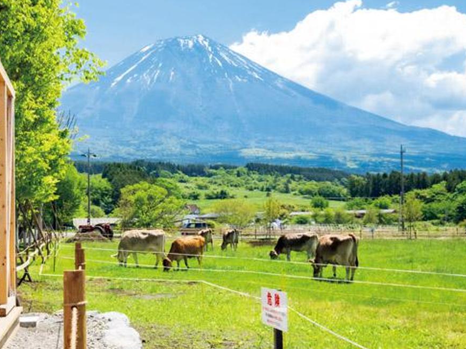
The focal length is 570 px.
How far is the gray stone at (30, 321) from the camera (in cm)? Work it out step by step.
Edge pixels: (19, 322), (39, 321)
Real size ≈ 30.5 cm
Size in pixels = √((39 - 19)² + (322 - 321)²) = 20 px
Depth = focal length · real size / size in pixels = 570 · 30.5 / 20 = 869.2 cm
